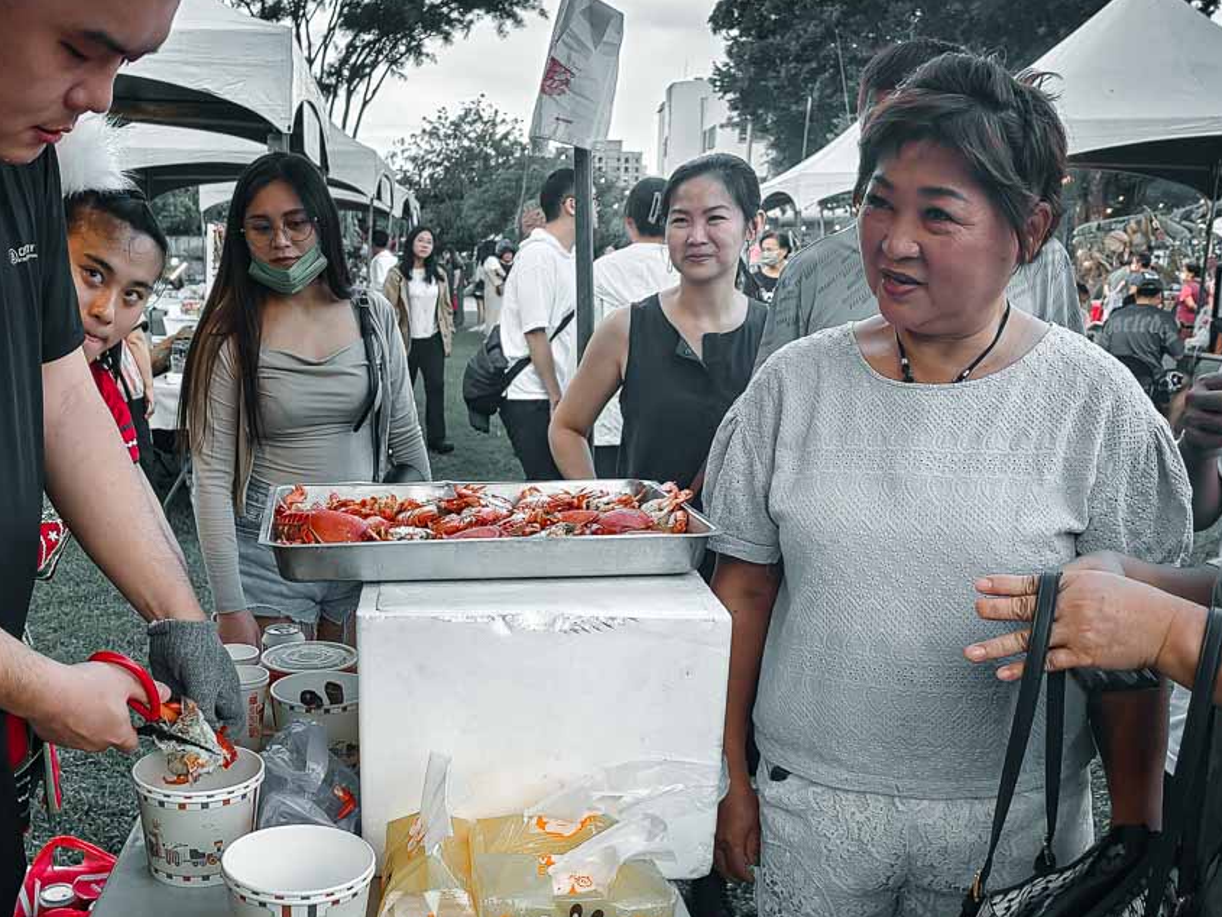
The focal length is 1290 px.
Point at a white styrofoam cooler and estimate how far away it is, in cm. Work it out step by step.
Pixel: (531, 683)
Endpoints: (362, 715), (729, 653)
Apparent span = sqrt((729 - 362)**2 + (715 - 653)**2) = 372 px
Real span ~ 35.8 cm
Depth = focal length * real span / apparent span = 1290 * 35.8 / 372 = 124.1 cm
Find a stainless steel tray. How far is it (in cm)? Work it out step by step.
Pixel: (488, 550)
Endpoints: (262, 540), (706, 547)
Apparent span = sqrt((706 - 262)**2 + (547 - 540)**2) = 444 px
Real span ~ 44.7 cm
Depth = focal length * real span / apparent span = 1290 * 44.7 / 444 = 129.9 cm
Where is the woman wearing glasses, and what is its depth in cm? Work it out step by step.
Pixel: (287, 392)
Endpoints: (255, 642), (297, 156)
Apparent span = sqrt((297 - 255)**2 + (642 - 156)**2) = 488 px
Real span ~ 89.5 cm
Depth = focal length * real span / apparent span = 1290 * 89.5 / 488 = 236.6 cm
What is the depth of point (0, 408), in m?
1.23
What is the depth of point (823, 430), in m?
1.41
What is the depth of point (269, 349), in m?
2.35
